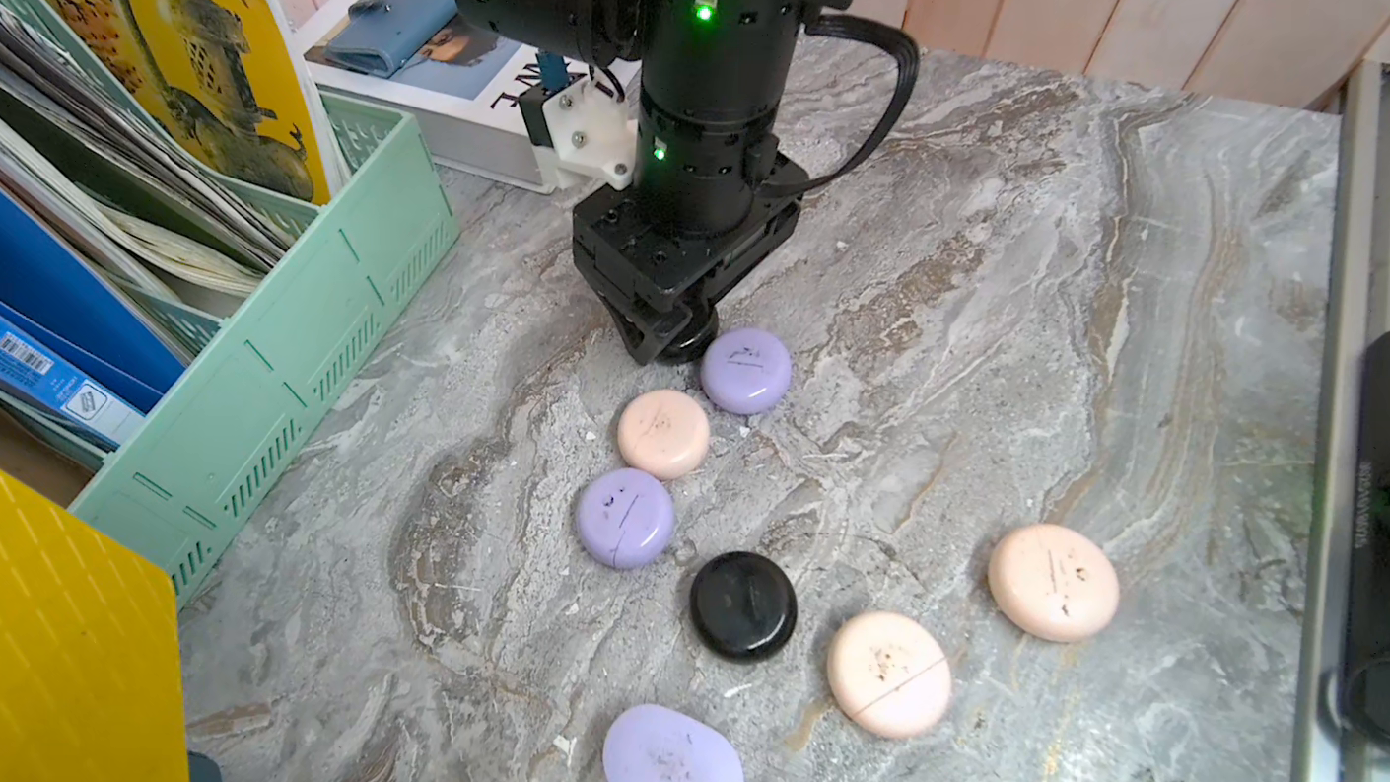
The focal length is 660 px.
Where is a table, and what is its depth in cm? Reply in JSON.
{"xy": [999, 251], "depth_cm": 39.9}
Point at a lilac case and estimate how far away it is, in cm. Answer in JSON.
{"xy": [744, 370], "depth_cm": 36.0}
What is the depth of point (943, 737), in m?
0.285
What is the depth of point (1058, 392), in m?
0.352
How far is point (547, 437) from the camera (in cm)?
38.3
